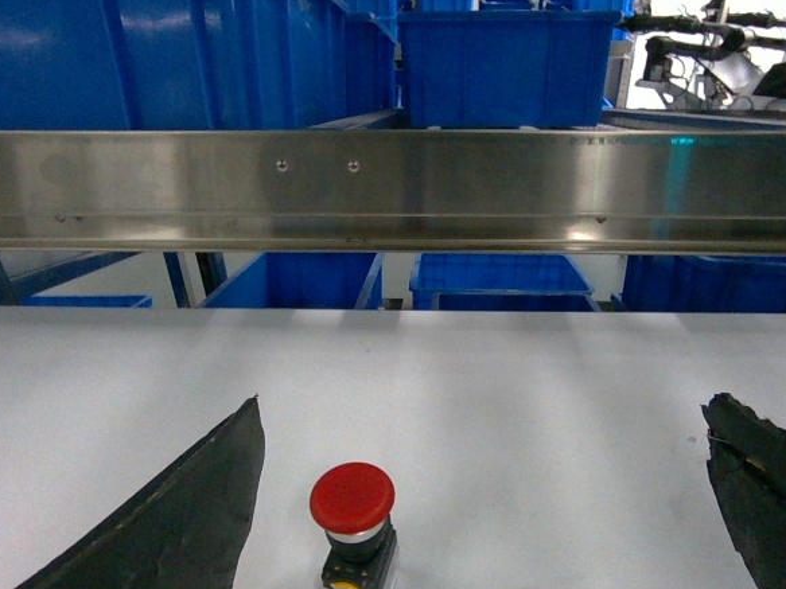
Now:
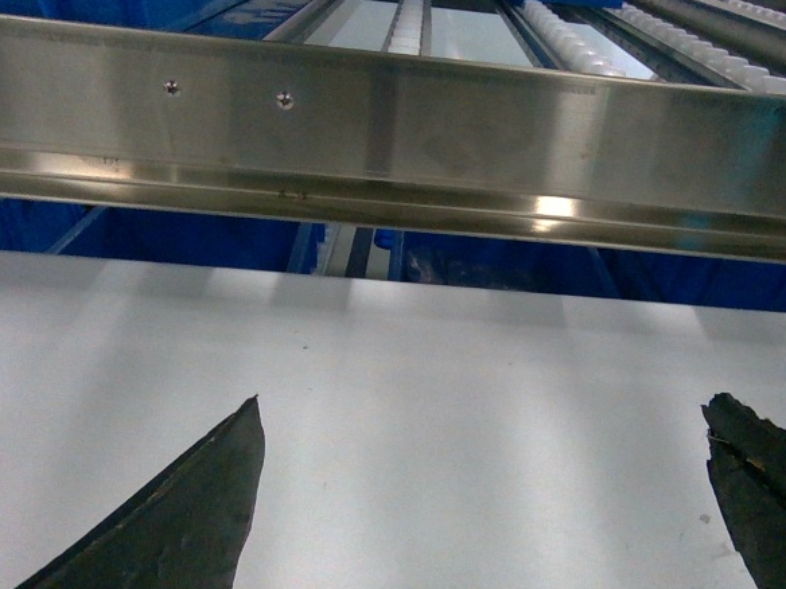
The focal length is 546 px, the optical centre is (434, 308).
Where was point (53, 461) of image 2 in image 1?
[187, 425]
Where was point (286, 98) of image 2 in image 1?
[354, 165]
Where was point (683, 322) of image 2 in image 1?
[669, 326]
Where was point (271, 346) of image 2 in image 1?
[341, 353]
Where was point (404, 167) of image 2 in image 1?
[434, 206]
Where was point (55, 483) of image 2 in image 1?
[191, 437]
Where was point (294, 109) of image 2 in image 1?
[359, 171]
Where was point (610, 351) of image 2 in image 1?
[608, 347]
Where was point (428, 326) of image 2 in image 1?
[461, 337]
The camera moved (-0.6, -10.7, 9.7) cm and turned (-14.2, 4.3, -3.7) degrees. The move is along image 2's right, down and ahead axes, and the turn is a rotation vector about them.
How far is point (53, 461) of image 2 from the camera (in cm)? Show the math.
Match in image 1: (187, 425)
Lens distortion: small
With the camera's turn undone = (187, 425) rotated by (14.2, -4.3, 3.7) degrees = (138, 272)
Disparity in y = 272 - 461 = -189 px
Pixels from centre = 272 - 308 = -36 px
Depth = (focal length * move down - pixels from centre * move ahead) / disparity = (546 * (-10.7) - (-36) * 9.7) / (-189) = (-5842.2 - (-349.2)) / (-189) = -5493 / (-189) = 29.1 cm
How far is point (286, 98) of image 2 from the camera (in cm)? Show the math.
Match in image 1: (354, 165)
Lens distortion: small
With the camera's turn undone = (354, 165) rotated by (14.2, -4.3, 3.7) degrees = (316, -4)
Disparity in y = -4 - 98 = -102 px
Pixels from centre = -4 - 308 = -312 px
Depth = (focal length * move down - pixels from centre * move ahead) / disparity = (546 * (-10.7) - (-312) * 9.7) / (-102) = (-5842.2 - (-3026.4)) / (-102) = -2815.8 / (-102) = 27.6 cm
